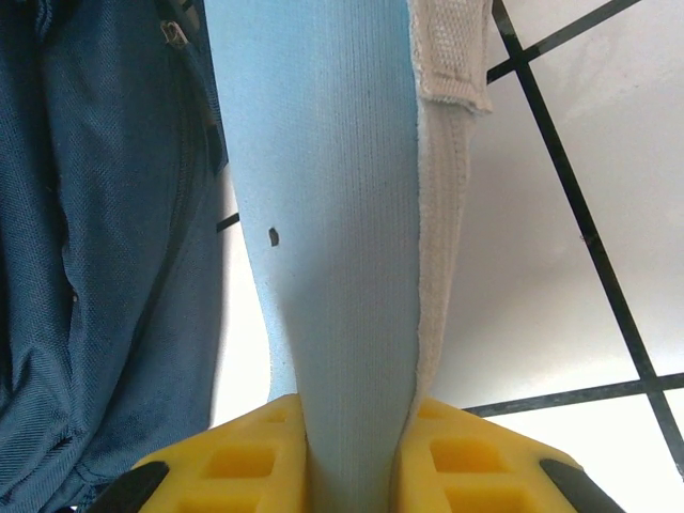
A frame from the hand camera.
depth of the point at (200, 223)
Answer in a sentence. -> The point at (200, 223) sits about 17.5 cm away.
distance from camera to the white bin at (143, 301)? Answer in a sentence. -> The camera can't see the white bin from here.
Which one is farther, camera-wise: the point at (29, 48) or the point at (314, 451)? Answer in a sentence. -> That would be the point at (29, 48).
Can the camera see the blue pouch right now? Reply YES or NO. -> YES
